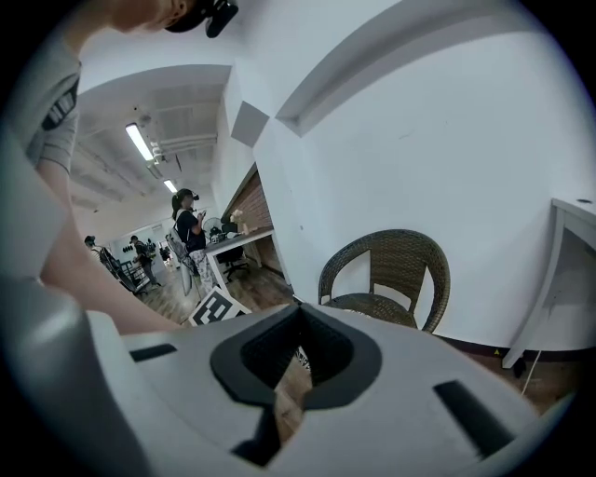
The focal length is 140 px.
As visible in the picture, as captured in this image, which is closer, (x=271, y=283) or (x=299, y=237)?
(x=299, y=237)

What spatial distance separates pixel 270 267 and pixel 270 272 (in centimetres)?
7.6

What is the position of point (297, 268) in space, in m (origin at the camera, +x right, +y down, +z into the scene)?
(-0.017, 0.259, 1.054)

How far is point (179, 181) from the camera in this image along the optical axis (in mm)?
3698

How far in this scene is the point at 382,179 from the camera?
21.48 inches

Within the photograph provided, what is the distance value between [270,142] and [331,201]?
559 millimetres

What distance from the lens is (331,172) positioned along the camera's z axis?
29.43 inches

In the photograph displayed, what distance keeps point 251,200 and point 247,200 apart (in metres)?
0.23

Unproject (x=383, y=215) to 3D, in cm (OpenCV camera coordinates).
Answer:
(38.9, -8.9, 59.8)

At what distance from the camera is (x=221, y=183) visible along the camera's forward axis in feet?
9.65

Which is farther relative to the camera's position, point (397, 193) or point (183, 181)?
point (183, 181)

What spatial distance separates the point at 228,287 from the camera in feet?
6.59

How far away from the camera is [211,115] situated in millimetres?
1916

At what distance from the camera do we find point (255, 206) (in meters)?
1.94

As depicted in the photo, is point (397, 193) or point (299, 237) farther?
point (299, 237)

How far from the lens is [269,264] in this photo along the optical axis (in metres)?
2.20

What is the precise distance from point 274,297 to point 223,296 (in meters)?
1.46

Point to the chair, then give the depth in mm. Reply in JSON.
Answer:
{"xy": [391, 271], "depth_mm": 553}
